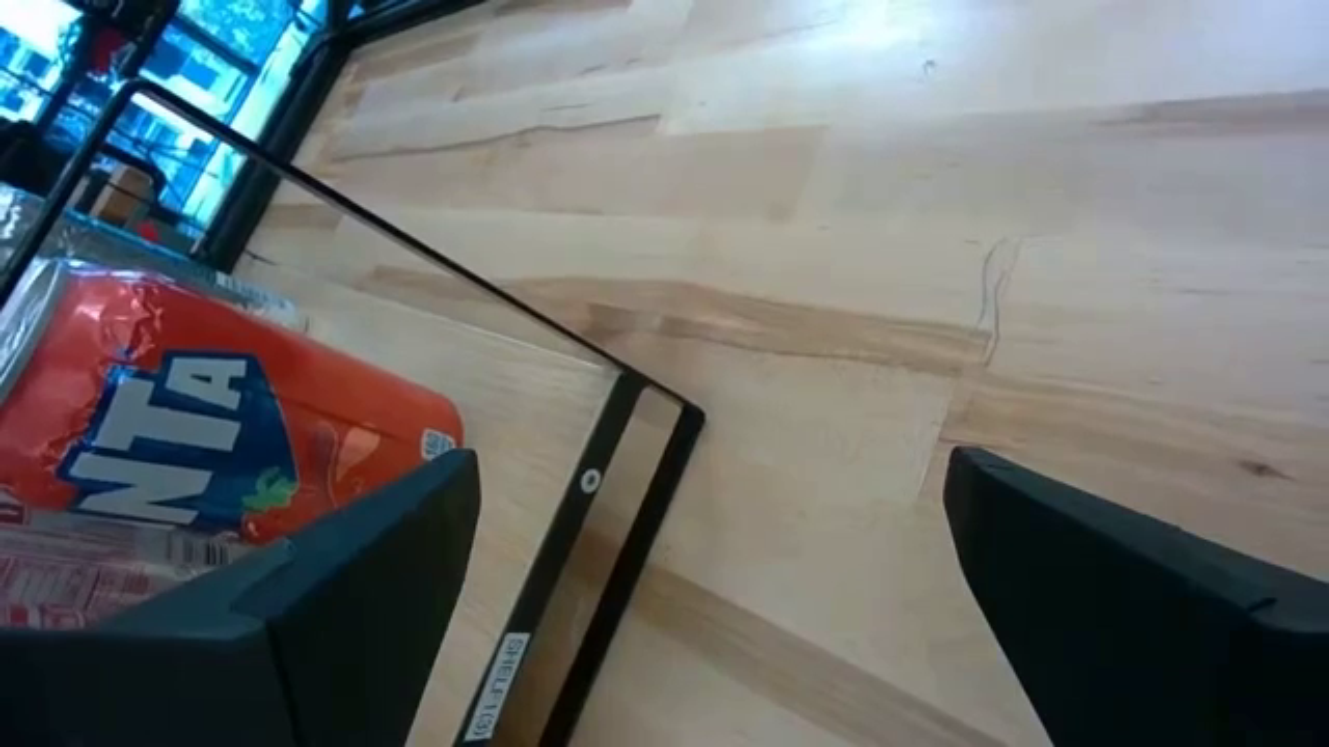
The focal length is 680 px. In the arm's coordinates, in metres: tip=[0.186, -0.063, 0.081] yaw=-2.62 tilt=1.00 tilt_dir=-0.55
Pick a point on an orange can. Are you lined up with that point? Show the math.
Orange can: at (196, 422)
Spot straight below the gripper: (923, 581)
Gap right in the picture ≈ -0.139 m
Gap up in the picture ≈ 0.036 m
Picture right, in the arm's axes = (cos(yaw), sin(yaw)) = (cos(-2.62), sin(-2.62)) = (-0.867, -0.498)
Picture up, in the arm's axes = (-sin(yaw), cos(yaw)) = (0.498, -0.867)
Move = gap right * picture right + gap up * picture up = -0.139 * (-0.867, -0.498) + 0.036 * (0.498, -0.867) = (0.138, 0.038) m
Target = tip + move = (0.186, -0.063) + (0.138, 0.038) = (0.324, -0.025) m
Length of the move = sqrt(0.138^2 + 0.038^2) = 0.143 m
Lined up (within 0.02 m)? 0.143 >= 0.02, so no
